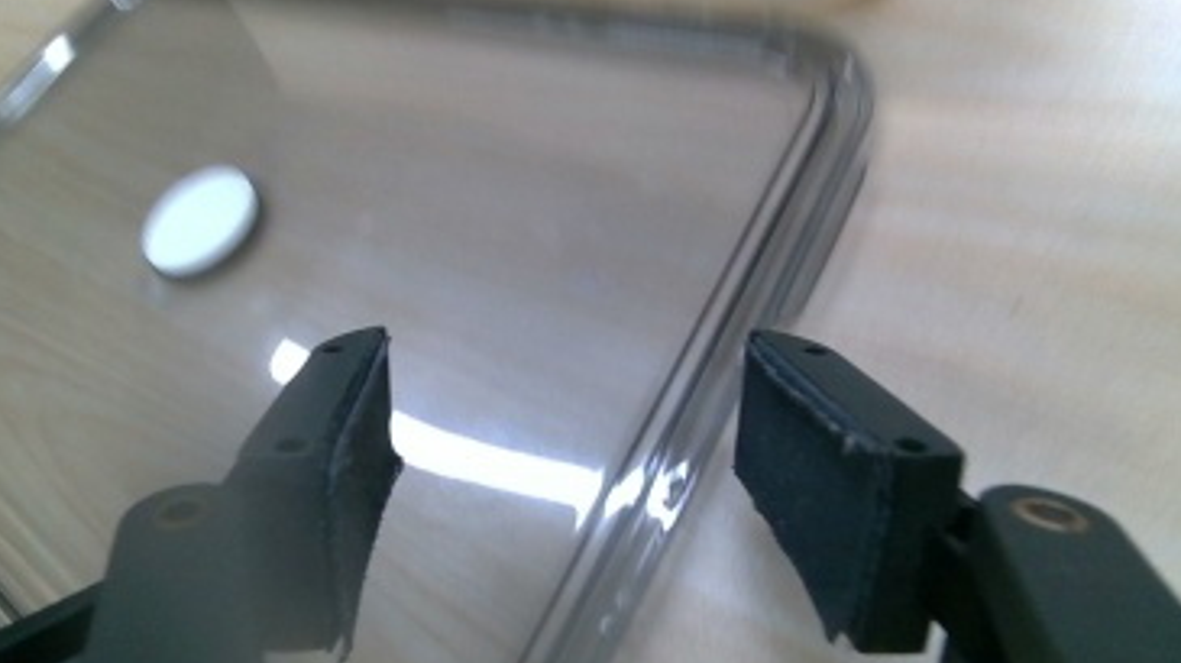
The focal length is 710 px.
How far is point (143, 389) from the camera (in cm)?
17.9
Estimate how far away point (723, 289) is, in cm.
14.0
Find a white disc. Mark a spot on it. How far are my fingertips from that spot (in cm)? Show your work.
Where the fingertips would meet: at (559, 376), depth: about 11.2 cm
White disc: at (202, 221), depth: about 20.0 cm
Forward = object depth - fingertip depth = 20.0 - 11.2 = 8.8 cm
Right of the fingertips: about -9.5 cm
Down from the fingertips: about -3.9 cm
Distance = sqrt(forward^2 + right^2 + down^2) = sqrt(8.8^2 + (-9.5)^2 + (-3.9)^2) = 13.5 cm
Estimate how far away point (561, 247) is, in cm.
15.9
